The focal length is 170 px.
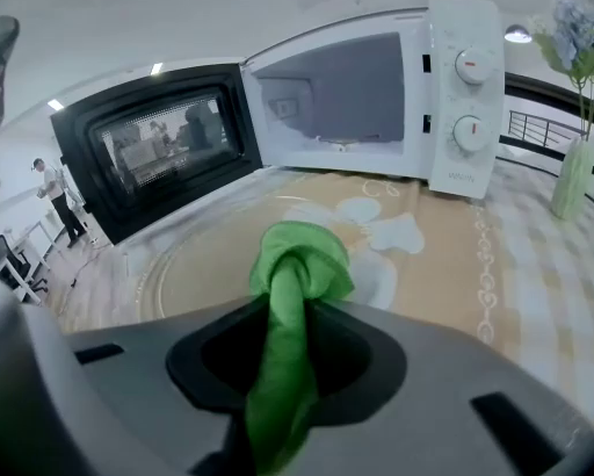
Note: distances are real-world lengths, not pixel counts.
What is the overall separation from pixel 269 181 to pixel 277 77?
0.260 meters

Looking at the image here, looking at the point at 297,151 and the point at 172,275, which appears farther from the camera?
the point at 297,151

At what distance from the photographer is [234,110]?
0.279 metres

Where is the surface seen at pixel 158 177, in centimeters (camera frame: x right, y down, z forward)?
(-24.5, -10.0, 24.2)

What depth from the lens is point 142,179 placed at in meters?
0.224

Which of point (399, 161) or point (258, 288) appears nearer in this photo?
point (258, 288)

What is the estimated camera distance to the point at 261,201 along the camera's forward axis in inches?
10.91

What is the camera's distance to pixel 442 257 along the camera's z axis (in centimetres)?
14.1

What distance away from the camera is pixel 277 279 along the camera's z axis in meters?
0.103

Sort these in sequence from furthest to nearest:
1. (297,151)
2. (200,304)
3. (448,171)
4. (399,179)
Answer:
(297,151)
(399,179)
(448,171)
(200,304)

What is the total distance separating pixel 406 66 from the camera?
0.448 ft

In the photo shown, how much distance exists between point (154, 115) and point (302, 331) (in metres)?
0.361

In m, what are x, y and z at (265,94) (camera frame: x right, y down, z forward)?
(-0.070, -0.317, 0.305)

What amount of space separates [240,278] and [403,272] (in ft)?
0.488

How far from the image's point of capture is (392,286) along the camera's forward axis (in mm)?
135

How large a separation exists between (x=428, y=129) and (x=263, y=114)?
0.316 m

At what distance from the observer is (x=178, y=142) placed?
24.4cm

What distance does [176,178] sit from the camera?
10.42 inches

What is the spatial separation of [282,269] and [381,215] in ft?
0.515

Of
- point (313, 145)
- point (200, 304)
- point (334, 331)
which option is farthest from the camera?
point (313, 145)

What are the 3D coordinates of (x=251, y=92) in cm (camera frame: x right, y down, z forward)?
(-9.4, -29.7, 27.6)

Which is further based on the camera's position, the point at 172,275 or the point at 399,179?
the point at 399,179

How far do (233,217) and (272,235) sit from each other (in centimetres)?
16.1
